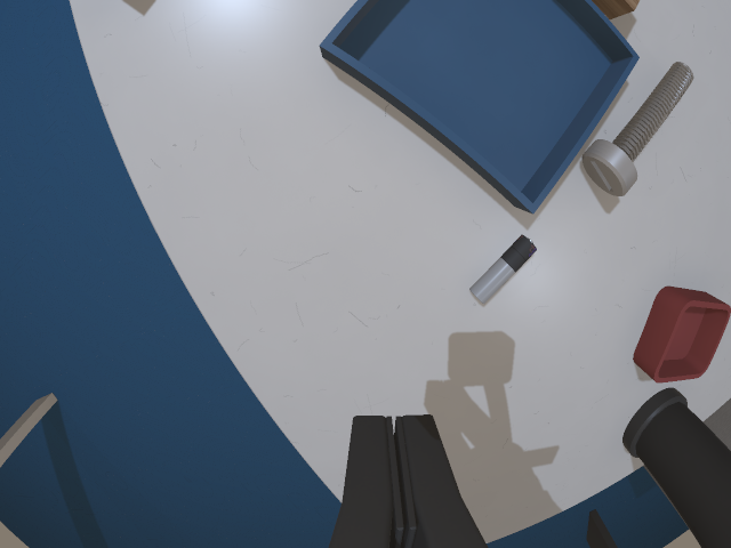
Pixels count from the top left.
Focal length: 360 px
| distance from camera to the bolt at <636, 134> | 6.9 inches. |
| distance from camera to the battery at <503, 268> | 8.5 inches. |
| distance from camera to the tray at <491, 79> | 7.3 inches. |
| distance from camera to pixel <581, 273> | 9.3 inches. |
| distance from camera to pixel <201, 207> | 8.2 inches. |
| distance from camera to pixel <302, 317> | 9.3 inches. |
